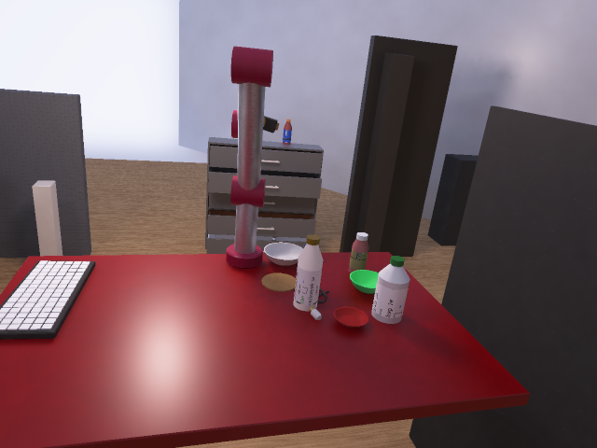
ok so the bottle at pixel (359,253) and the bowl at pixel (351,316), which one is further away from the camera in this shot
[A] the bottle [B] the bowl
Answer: [A]
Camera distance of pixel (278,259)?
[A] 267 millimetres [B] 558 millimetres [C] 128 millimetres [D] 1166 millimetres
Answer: [D]
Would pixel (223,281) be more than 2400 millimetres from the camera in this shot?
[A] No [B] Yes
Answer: [A]
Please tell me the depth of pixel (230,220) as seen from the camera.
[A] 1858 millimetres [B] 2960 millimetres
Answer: [B]
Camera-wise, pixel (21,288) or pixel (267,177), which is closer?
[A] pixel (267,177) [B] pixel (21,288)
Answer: [B]
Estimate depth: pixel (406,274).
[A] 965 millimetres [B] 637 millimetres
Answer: [A]
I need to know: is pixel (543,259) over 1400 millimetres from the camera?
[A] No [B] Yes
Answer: [A]
